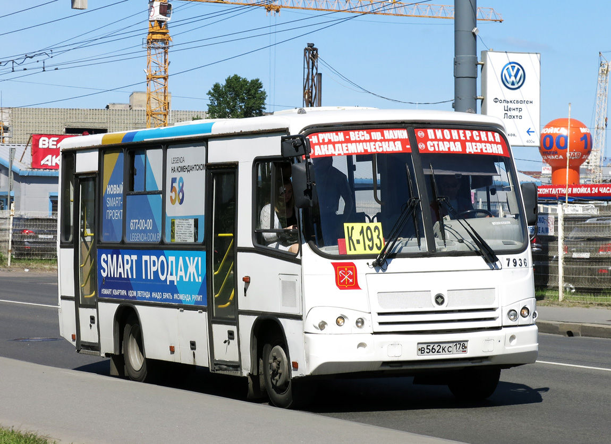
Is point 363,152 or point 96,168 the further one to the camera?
point 96,168

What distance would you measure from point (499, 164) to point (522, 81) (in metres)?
14.0

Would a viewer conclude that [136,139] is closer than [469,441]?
No

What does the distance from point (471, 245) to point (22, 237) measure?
3147 cm

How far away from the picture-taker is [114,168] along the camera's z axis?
11.4m

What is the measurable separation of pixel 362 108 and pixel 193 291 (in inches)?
102

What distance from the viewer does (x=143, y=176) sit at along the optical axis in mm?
10828

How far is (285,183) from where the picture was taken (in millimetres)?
8656

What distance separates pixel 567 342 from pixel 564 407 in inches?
273

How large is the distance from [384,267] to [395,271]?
95 mm

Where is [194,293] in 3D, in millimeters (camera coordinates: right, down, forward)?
(-1165, 749, 9742)

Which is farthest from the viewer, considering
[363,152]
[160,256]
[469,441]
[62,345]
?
[62,345]

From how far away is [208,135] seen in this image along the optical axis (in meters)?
9.74

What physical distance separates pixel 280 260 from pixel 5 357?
510 cm

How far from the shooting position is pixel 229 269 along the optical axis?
9.28m

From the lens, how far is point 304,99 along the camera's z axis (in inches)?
1838

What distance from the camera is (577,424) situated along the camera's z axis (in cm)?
788

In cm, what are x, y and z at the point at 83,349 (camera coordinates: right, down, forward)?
(-282, 162, 1177)

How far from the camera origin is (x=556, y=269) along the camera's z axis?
2123cm

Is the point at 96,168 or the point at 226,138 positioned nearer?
the point at 226,138

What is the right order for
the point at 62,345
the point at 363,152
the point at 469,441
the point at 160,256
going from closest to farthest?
the point at 469,441 → the point at 363,152 → the point at 160,256 → the point at 62,345

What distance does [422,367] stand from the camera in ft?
26.5

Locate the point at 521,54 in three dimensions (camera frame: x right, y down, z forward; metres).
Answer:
(5.25, -4.07, 22.53)
